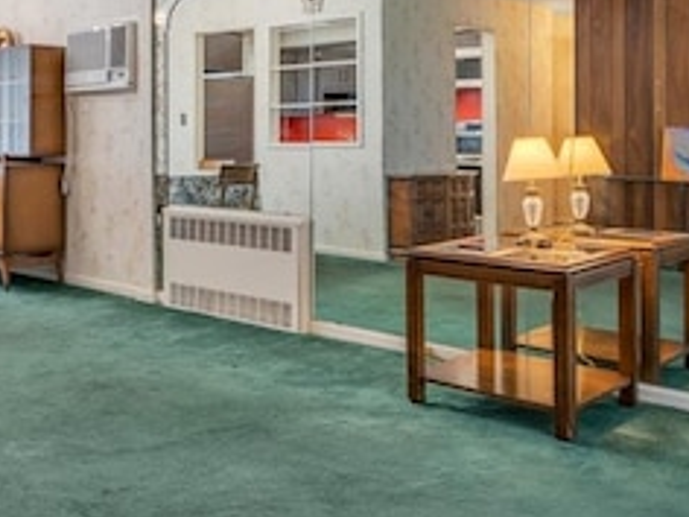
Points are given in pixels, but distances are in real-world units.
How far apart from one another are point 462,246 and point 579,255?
1.64 feet

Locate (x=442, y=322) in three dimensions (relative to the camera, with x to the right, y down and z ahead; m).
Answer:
(0.49, 0.32, 5.40)

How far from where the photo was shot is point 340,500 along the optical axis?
2.99 meters

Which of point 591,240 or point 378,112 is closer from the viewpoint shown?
point 591,240

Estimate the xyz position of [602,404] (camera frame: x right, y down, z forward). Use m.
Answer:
(0.99, 0.56, 4.23)

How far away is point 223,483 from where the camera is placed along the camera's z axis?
10.0 feet

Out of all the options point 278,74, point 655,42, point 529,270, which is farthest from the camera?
point 278,74

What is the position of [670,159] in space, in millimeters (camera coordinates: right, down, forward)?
(1385, -471, 4540)

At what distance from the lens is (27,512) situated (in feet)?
8.84

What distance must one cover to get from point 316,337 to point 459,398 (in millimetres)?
1212

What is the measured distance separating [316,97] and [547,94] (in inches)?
50.4

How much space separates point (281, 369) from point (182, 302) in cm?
145

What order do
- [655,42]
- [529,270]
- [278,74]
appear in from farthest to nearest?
[278,74], [655,42], [529,270]

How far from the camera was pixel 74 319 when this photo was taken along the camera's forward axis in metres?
5.29

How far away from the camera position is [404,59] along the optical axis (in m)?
5.21

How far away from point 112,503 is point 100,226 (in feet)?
12.2

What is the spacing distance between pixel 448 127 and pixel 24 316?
8.64ft

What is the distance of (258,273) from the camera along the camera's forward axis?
5402mm

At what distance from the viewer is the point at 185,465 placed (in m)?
3.17

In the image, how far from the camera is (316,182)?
17.4 ft

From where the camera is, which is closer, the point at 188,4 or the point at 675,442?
the point at 675,442

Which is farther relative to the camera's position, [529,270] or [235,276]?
[235,276]

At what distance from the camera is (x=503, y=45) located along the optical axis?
15.8 ft
